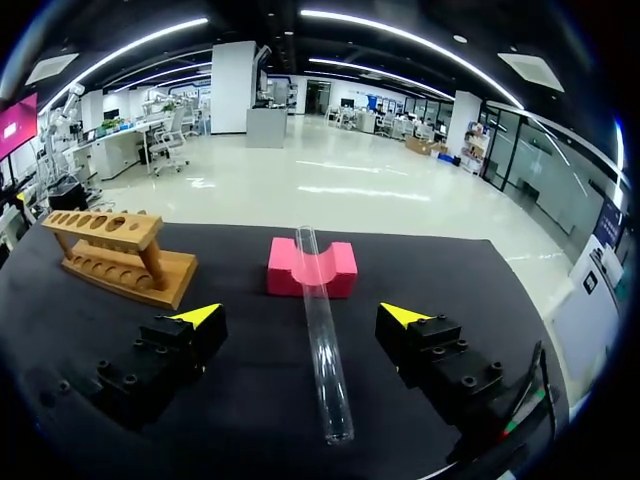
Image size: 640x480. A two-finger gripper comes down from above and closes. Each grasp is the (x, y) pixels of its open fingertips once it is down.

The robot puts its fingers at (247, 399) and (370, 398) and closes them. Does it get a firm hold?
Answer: No

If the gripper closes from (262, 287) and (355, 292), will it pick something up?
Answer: Yes

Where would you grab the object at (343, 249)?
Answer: [[263, 281], [354, 287]]

